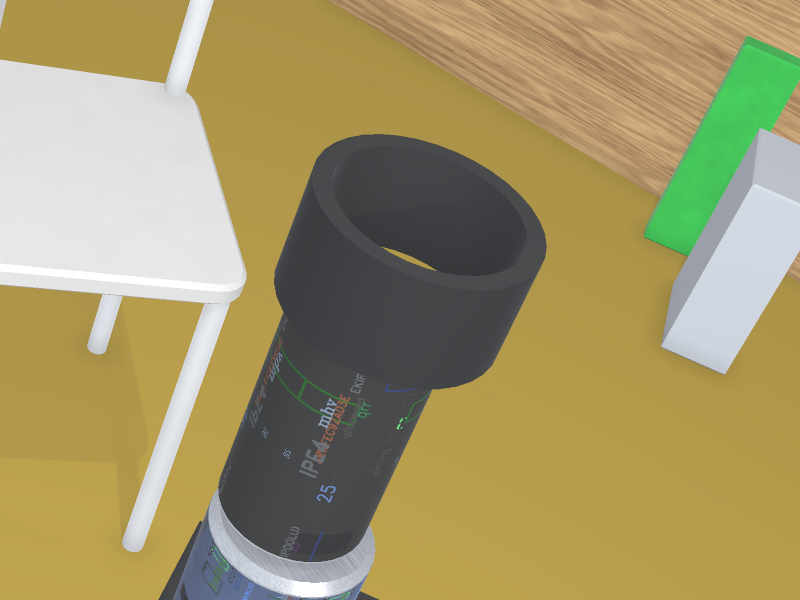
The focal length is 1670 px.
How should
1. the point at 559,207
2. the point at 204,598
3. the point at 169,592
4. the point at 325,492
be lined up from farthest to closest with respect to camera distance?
the point at 559,207, the point at 169,592, the point at 204,598, the point at 325,492

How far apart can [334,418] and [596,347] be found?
2282 millimetres

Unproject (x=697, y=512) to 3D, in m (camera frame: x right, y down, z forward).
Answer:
(0.469, 0.335, 2.635)

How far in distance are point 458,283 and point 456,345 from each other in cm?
2.8

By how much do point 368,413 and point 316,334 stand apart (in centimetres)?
4.9

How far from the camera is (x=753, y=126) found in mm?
3052

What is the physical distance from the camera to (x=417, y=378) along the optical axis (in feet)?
1.98

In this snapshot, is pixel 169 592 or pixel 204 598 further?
pixel 169 592

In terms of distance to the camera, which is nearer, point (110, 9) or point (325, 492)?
point (325, 492)

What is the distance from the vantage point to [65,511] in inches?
86.37

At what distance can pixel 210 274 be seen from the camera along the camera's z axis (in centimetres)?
191.9

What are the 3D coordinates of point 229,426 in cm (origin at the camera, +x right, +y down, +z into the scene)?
(-24.7, 18.3, 242.5)

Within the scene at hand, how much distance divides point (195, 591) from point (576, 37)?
8.908ft

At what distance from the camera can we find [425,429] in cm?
256.8

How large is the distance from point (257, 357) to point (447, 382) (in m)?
1.97

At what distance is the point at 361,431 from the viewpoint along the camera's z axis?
0.64 m

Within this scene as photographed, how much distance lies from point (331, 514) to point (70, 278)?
1.22 m

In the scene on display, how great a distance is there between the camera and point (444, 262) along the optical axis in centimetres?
66.7

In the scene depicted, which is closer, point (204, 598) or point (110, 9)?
point (204, 598)

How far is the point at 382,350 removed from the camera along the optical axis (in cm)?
59.6

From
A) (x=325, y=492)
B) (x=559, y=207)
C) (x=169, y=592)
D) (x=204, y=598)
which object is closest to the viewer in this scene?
(x=325, y=492)

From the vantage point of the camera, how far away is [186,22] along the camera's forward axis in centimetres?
212.5

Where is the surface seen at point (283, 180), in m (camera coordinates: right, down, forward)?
(-0.206, -0.212, 2.965)
